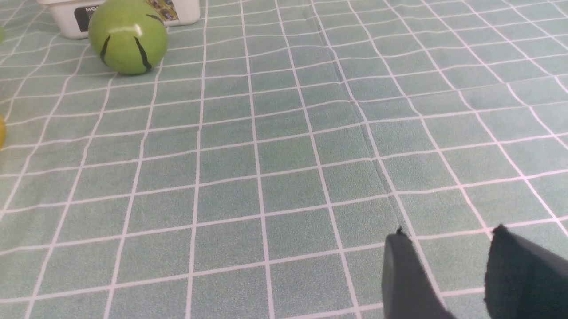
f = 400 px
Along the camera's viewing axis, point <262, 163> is 33.2 cm out.
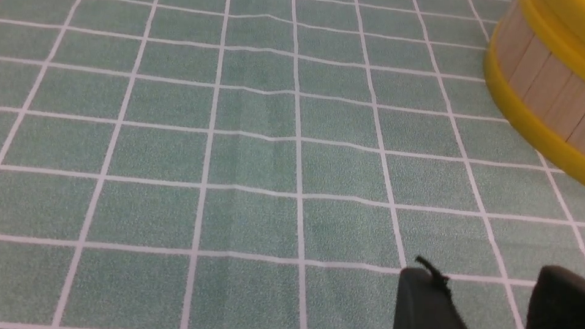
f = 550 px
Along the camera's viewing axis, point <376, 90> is 39.3 cm out.
